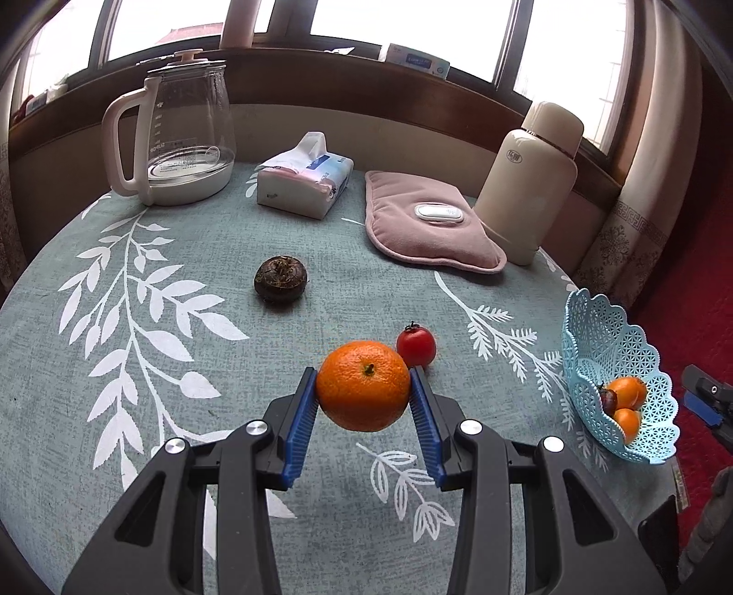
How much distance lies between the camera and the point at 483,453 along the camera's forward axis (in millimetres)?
64

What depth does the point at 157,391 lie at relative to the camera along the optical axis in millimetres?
135

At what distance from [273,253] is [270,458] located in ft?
0.689

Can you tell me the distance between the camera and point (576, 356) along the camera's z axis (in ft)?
0.555

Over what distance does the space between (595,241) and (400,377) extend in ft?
3.341

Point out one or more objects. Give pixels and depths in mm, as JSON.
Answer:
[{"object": "orange", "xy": [363, 386], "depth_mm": 102}, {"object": "small tomato", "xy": [416, 347], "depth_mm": 190}, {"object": "table", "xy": [138, 412], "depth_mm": 121}]

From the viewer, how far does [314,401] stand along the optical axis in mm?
108

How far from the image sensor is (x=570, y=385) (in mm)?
185

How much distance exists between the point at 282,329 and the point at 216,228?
0.487ft

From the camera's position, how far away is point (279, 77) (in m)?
0.367

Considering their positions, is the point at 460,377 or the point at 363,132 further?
the point at 363,132

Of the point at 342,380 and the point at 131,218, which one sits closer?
the point at 342,380

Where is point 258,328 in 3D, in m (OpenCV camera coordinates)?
(-0.076, 0.019, 0.195)

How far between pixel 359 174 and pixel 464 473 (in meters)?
0.482

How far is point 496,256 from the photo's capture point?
30.3 cm

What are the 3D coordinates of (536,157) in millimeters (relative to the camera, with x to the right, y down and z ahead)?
(223, -187, 279)

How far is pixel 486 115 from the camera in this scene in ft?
1.492

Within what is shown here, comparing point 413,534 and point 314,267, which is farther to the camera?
point 314,267
